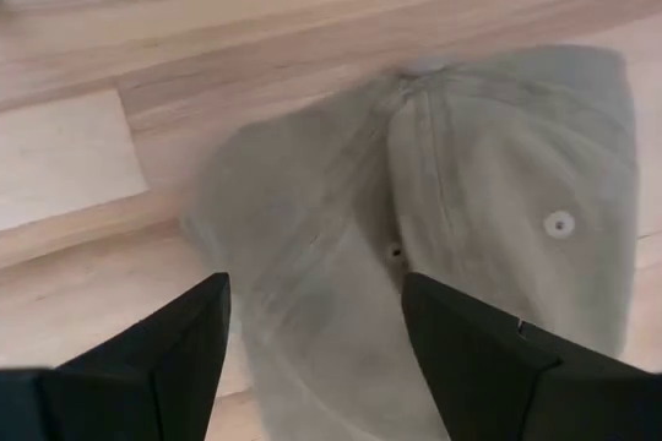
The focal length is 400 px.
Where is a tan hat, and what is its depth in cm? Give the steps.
Pixel: (427, 245)
Edge pixels: (237, 323), (637, 175)
Size in the image = √((637 − 237)² + (323 − 175)²) = 427 px
Actual size ≈ 14.9 cm
Depth = focal length × actual size ÷ size in the image = 400 × 14.9 ÷ 427 = 14.0 cm
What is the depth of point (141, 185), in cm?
15.8
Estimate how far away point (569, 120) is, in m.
0.125
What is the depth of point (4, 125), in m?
0.149
